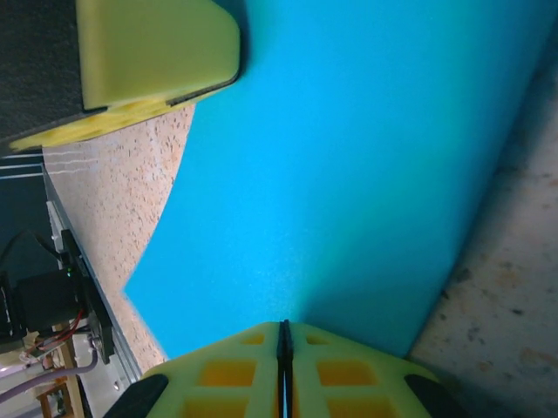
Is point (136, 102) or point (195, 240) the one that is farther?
point (195, 240)

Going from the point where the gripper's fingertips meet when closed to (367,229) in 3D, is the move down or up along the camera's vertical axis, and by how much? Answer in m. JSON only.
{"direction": "up", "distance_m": 0.031}

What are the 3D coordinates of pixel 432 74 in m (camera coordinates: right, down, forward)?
(0.025, -0.023, 0.056)

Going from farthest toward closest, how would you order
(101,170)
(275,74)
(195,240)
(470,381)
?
(101,170), (195,240), (275,74), (470,381)

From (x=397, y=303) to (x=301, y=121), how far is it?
0.05 metres

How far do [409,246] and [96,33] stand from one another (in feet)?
0.24

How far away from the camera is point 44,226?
64.4 centimetres

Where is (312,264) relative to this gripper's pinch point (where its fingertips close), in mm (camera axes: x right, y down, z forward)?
(7, -21, -5)

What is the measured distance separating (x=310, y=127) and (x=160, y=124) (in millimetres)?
93

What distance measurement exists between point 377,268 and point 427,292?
11 mm

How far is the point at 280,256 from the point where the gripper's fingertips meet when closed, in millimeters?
23

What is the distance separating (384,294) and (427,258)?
14 millimetres

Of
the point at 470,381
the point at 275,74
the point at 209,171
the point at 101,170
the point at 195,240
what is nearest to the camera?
the point at 470,381

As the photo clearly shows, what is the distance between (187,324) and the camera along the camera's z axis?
6.67 inches

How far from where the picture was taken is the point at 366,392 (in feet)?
0.19

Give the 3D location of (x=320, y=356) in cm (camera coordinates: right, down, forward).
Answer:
(0.8, 2.9, 6.9)

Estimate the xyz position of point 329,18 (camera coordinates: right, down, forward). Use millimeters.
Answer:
(10, -40, 69)

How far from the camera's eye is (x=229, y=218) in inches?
4.56

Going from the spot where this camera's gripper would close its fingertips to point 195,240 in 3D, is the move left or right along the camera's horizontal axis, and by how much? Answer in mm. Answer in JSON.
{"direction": "left", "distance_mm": 36}

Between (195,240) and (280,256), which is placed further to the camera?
(195,240)

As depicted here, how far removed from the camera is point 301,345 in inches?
2.93

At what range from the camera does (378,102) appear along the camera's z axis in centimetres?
6.4

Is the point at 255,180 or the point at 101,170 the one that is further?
the point at 101,170

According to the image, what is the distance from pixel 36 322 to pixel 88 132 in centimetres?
37.0

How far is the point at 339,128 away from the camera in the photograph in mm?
73

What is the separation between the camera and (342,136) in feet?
0.24

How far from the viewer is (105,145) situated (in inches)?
9.00
